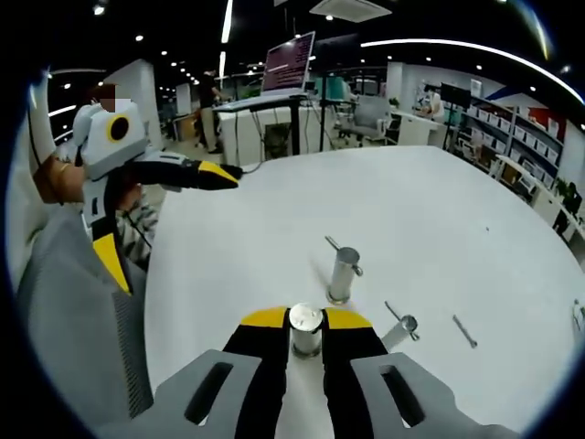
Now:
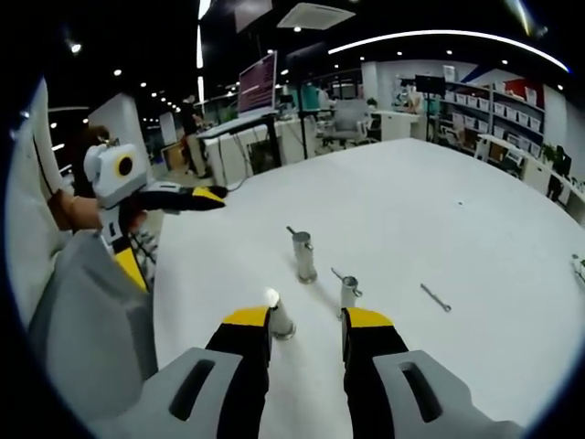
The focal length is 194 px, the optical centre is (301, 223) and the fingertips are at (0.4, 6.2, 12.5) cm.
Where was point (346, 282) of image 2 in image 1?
[404, 322]
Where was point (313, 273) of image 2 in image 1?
[347, 295]
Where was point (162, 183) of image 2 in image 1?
[163, 153]
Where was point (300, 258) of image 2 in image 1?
[337, 278]
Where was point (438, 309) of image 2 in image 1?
[465, 344]
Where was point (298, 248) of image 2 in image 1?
[340, 267]
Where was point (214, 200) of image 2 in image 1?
[224, 178]
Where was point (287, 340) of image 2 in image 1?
[309, 361]
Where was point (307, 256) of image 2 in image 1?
[347, 277]
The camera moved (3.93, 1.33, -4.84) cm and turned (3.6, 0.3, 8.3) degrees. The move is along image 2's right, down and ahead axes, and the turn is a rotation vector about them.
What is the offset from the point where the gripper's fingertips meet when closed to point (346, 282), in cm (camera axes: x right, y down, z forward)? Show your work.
Match in image 1: (404, 322)
Lens distortion: too large to triangulate
Depth ≈ 14.6 cm
Right of the camera ≈ 3.6 cm
Down from the camera ≈ 4.6 cm
From the fingertips = (right, down, depth) - fingertips = (3.6, 4.6, 14.6) - (0.4, 6.2, 12.5) = (3.2, -1.6, 2.1) cm
Between the fingers? no
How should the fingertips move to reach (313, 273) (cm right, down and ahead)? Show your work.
Match in image 1: (347, 295)
Lens distortion: small
Corrected for the turn = (347, 295) rotated by (-3.6, -0.3, -8.3) degrees = (358, 301)
Shift in x = 358 - 313 = 45 px
Pixels from centre = 358 - 301 = 57 px
Depth = (focal length * move right - pixels from centre * move ahead) / shift = (194 * 3.93 - 57 * (-4.84)) / 45 = (762.42 - (-275.88)) / 45 = 1038.3 / 45 = 23.1 cm
Right of the camera = (x - centre x) * depth / focal length = (313 - 301) * 23.1 / 194 = 1.4 cm
Down from the camera = (y - centre y) * depth / focal length = (273 - 223) * 23.1 / 194 = 6.0 cm
From the fingertips = (right, down, depth) - fingertips = (1.4, 6.0, 23.1) - (0.4, 6.2, 12.5) = (1.0, -0.2, 10.6) cm
Between the fingers? no
